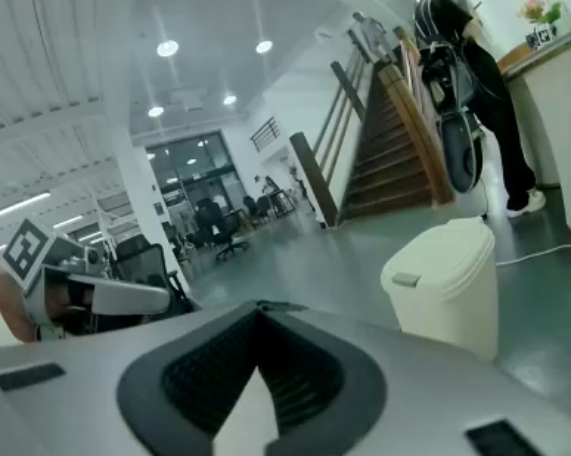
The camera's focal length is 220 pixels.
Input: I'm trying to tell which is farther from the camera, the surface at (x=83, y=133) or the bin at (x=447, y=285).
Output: The surface at (x=83, y=133)
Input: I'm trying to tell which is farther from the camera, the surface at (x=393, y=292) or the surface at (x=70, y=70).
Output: The surface at (x=70, y=70)
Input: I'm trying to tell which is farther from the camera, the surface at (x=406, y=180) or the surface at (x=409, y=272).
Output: The surface at (x=406, y=180)
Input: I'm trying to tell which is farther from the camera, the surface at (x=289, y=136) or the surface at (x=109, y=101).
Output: The surface at (x=289, y=136)
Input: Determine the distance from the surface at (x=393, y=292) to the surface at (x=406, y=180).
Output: 2.31 m
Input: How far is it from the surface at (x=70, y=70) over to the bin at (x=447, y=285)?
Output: 2.98 m
